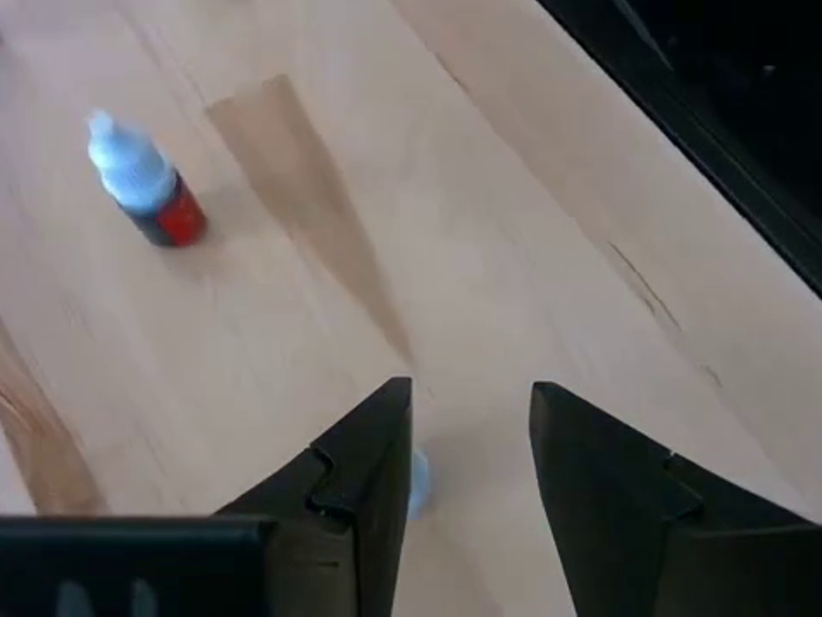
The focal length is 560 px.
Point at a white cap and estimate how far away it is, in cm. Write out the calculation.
Position in the image: (138, 174)
Opposite edges: (102, 181), (148, 140)
Size in the image = √((148 − 102)² + (181 − 140)²) = 62 px
Physical size ≈ 1.7 cm
Depth = focal length × physical size / size in the image = 560 × 1.7 / 62 = 15.4 cm
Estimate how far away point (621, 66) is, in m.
0.222
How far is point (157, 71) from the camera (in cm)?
20.7
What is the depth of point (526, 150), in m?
0.204
